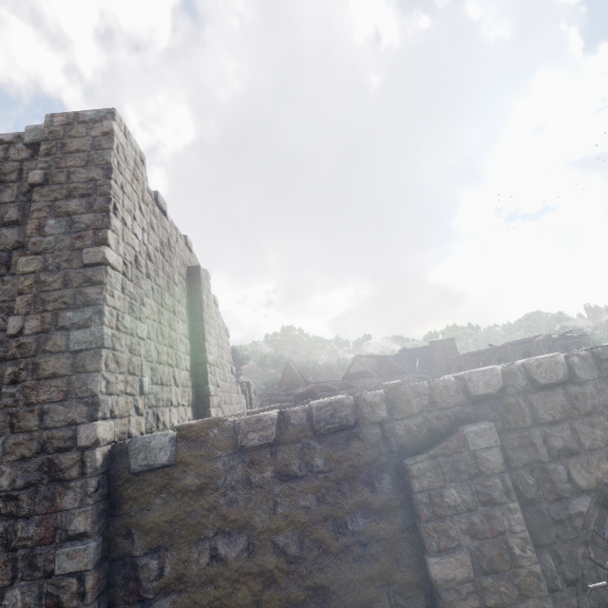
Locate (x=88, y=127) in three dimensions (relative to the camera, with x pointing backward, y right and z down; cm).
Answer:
(-564, -399, -327)

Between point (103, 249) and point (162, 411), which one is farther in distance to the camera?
point (162, 411)

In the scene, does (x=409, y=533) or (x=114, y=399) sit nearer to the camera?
(x=409, y=533)

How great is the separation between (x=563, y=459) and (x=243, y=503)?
459 cm

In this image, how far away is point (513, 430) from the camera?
4.48 m

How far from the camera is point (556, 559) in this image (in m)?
4.01

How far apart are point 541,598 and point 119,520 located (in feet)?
17.4

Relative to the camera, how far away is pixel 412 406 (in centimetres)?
454

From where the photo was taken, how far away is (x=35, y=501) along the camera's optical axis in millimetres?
3762

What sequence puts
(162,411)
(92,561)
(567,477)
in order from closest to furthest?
(92,561) → (567,477) → (162,411)

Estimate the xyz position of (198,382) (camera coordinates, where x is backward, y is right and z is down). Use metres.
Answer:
(-9.12, -3.18, 2.35)

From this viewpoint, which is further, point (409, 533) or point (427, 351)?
point (427, 351)

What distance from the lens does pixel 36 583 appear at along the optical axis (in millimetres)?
3512

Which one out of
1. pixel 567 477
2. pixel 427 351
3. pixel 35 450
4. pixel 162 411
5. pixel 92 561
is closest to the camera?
pixel 92 561

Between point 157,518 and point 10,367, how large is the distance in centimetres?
292

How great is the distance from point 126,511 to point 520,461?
18.0 ft

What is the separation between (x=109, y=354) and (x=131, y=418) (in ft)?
3.74

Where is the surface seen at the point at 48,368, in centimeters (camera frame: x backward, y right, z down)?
(-427, -358, 90)

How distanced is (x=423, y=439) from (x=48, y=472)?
5.00m

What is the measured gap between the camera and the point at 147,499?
4078 millimetres

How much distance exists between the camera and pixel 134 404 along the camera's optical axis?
5027 millimetres

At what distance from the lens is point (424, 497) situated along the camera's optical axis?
3908 millimetres

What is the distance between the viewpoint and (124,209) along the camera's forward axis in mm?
5621
